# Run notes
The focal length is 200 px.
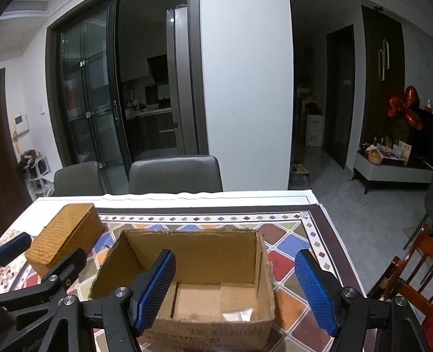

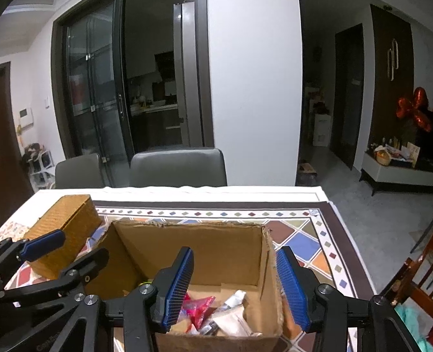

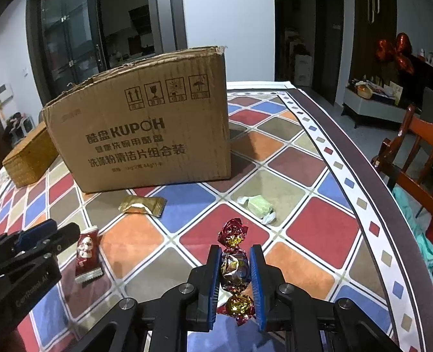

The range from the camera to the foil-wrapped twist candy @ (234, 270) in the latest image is 9.5 centimeters.
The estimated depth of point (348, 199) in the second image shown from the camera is 169.5 centimeters.
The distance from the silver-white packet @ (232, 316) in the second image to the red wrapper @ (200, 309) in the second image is 4.8 centimeters.
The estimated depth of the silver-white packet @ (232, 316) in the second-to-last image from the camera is 22.3 centimeters.
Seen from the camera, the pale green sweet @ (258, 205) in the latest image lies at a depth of 19.6 centimeters.
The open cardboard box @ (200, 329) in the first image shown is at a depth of 16.4 centimeters.
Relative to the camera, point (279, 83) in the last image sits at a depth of 59.9 centimeters.
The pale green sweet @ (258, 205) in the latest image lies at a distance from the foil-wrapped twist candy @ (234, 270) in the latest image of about 10.9 centimeters.
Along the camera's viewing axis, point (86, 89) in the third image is 15.7 centimeters out.
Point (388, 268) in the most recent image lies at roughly 12.2 centimeters from the camera.
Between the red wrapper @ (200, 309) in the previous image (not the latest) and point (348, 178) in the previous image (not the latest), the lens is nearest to the red wrapper @ (200, 309) in the previous image (not the latest).
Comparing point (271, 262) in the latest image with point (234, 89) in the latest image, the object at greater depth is point (234, 89) in the latest image.
